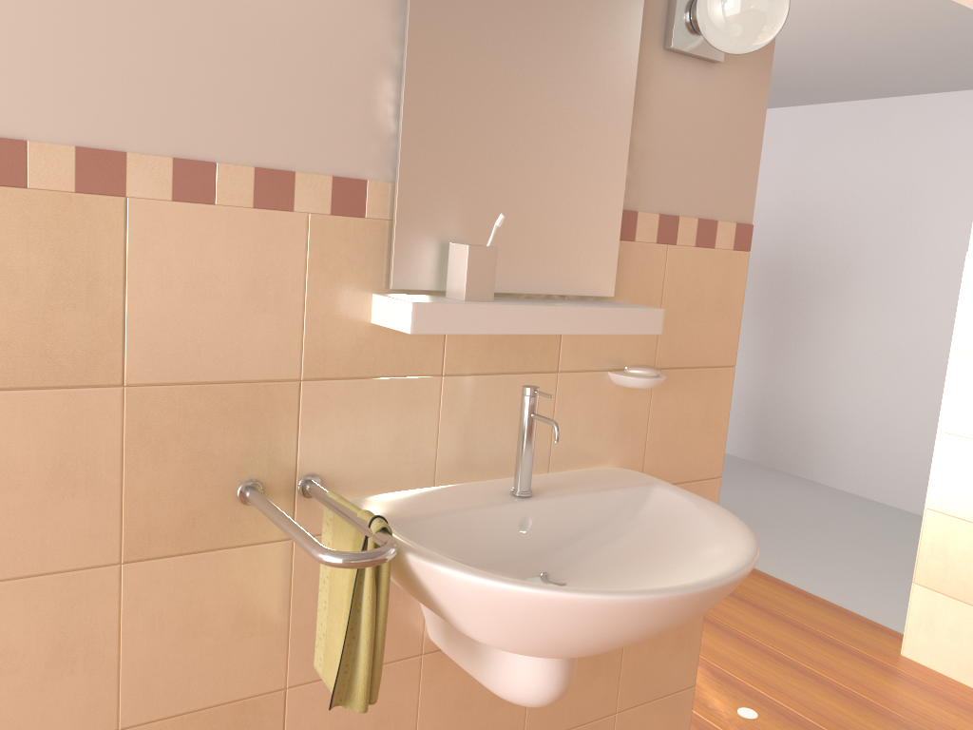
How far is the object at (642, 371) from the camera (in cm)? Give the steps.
Opposite edges: (624, 369), (660, 372)
Actual size ≈ 7.5 cm
Size in pixels = √((660 - 624)² + (372 - 369)²) = 36 px
Focal length ≈ 840 px
Distance = focal length · actual size / size in pixels = 840 · 7.5 / 36 = 175.0 cm
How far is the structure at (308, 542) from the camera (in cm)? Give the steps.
Opposite edges: (252, 480), (365, 567)
Actual size ≈ 20.9 cm
Size in pixels = √((365 - 252)² + (567 - 480)²) = 143 px
Distance = focal length · actual size / size in pixels = 840 · 20.9 / 143 = 122.8 cm
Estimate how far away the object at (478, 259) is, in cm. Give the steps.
Opposite edges: (499, 213), (488, 302)
Actual size ≈ 15.0 cm
Size in pixels = √((499 - 488)² + (302 - 213)²) = 90 px
Distance = focal length · actual size / size in pixels = 840 · 15.0 / 90 = 140.0 cm
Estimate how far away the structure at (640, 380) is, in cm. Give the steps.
Opposite edges: (608, 374), (664, 379)
Actual size ≈ 11.6 cm
Size in pixels = √((664 - 608)² + (379 - 374)²) = 56 px
Distance = focal length · actual size / size in pixels = 840 · 11.6 / 56 = 174.0 cm
